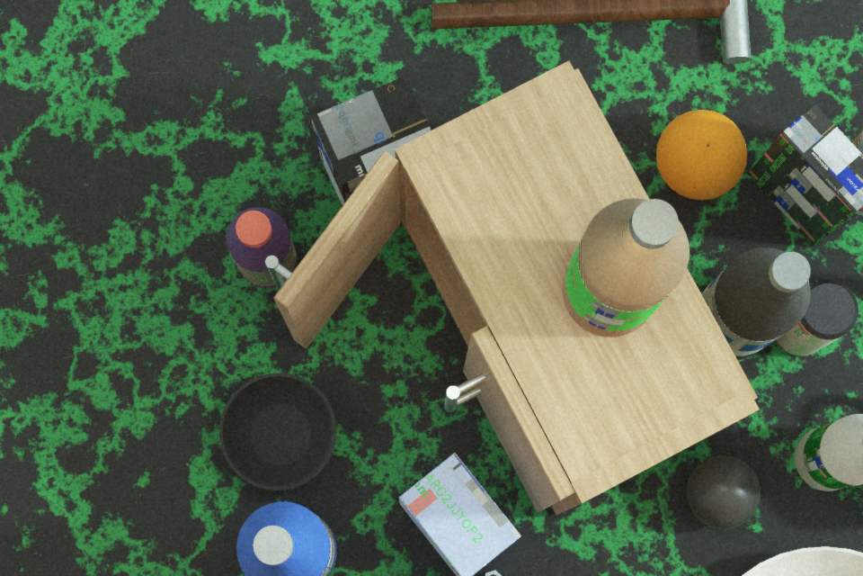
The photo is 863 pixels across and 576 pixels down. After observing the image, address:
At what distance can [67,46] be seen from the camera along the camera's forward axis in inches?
74.62

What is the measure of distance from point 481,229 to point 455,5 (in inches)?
14.48

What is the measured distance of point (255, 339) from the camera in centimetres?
185.6

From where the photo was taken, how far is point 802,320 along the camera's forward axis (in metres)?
1.730

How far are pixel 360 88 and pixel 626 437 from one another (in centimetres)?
50.2

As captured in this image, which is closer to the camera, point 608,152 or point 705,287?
point 608,152

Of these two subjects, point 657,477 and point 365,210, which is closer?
point 365,210

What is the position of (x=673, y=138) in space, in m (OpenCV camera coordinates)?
(0.222, -0.137, 1.820)

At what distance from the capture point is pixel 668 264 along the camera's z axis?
136.1cm

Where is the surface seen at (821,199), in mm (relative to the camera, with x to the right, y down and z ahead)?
(344, -78, 1750)

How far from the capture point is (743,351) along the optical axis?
5.847 ft

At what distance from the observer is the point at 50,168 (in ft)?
6.161

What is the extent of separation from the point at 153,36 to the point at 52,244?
8.70 inches

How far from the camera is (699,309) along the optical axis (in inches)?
62.14

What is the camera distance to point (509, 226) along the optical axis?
1587mm

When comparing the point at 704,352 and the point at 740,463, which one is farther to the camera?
the point at 740,463

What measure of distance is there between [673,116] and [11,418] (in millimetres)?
685
